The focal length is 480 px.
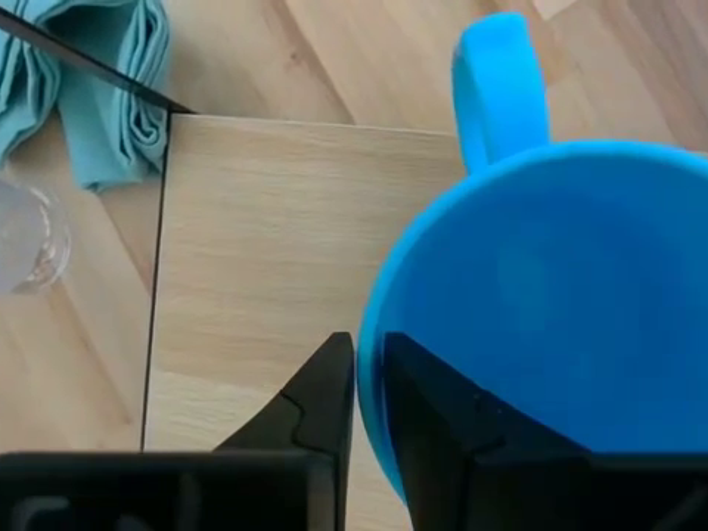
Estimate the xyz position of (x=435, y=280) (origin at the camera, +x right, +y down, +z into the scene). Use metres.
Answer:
(0.021, 0.004, 0.128)

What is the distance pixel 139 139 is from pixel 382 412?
0.14 m

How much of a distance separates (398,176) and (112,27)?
0.13m

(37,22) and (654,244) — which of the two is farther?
(37,22)

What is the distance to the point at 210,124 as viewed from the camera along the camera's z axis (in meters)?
0.19

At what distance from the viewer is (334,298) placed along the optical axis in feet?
0.63

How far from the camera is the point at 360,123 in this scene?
0.23m

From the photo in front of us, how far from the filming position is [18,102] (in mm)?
230

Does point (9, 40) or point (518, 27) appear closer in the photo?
point (518, 27)

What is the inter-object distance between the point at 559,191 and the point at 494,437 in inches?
2.69

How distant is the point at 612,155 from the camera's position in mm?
87

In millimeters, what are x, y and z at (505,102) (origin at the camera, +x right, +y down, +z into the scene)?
(30, -33, 99)

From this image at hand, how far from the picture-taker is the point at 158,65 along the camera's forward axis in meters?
0.19

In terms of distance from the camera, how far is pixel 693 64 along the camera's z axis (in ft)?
0.68

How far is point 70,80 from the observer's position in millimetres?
220

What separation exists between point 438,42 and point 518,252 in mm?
129

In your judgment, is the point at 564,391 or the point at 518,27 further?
the point at 564,391
